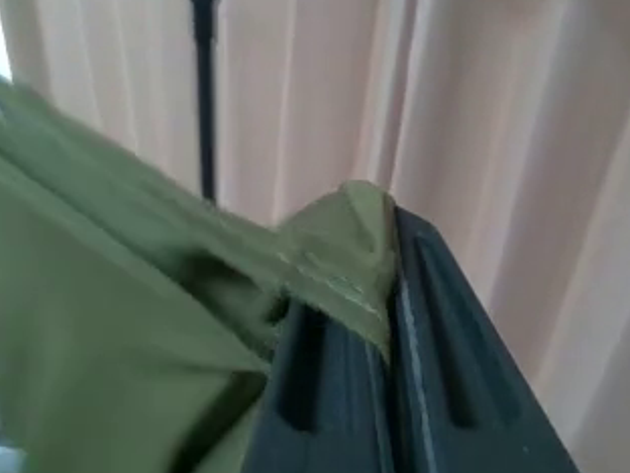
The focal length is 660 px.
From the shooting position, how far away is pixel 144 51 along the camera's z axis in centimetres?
98.2

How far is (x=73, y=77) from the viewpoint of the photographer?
1172mm

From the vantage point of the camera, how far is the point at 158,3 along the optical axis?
3.028 feet

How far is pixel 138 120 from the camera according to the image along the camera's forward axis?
3.591 feet

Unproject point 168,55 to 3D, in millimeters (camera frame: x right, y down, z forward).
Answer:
(-213, -264, 968)

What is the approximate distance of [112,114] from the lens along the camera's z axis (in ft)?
3.713

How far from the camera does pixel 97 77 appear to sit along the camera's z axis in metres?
1.114

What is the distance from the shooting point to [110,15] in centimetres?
100.9

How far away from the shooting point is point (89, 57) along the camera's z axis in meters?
1.104

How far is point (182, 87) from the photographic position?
0.974 metres
